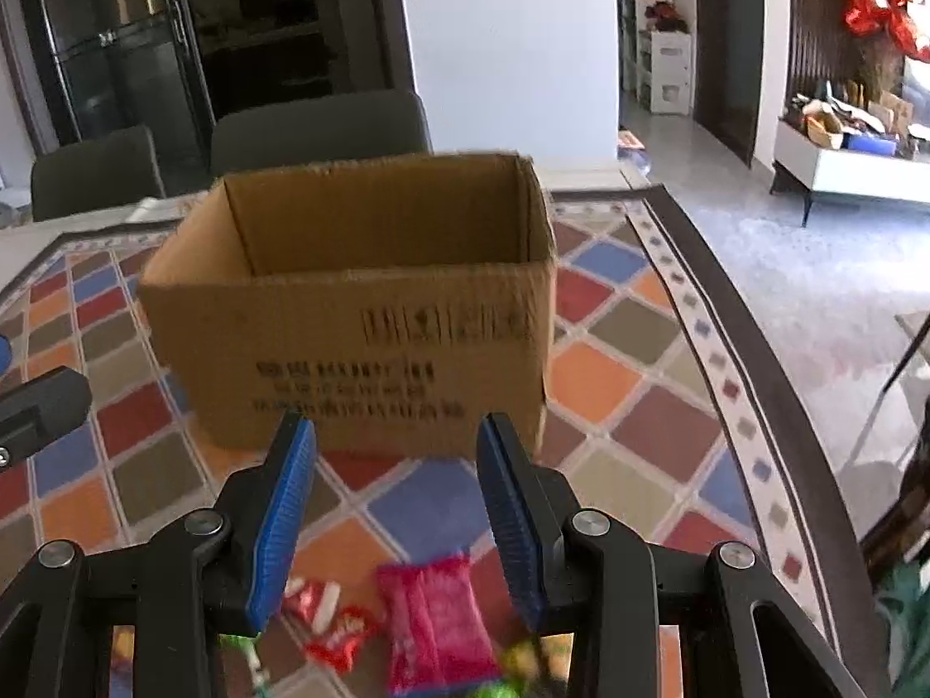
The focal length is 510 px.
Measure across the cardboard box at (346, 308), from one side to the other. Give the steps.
True span ≈ 20.1 cm
Edges: (346, 162), (346, 450)
Span in the image = 450 − 162 = 288 px
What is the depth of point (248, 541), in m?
0.074
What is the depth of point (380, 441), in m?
0.316
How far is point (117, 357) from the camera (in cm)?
46.0
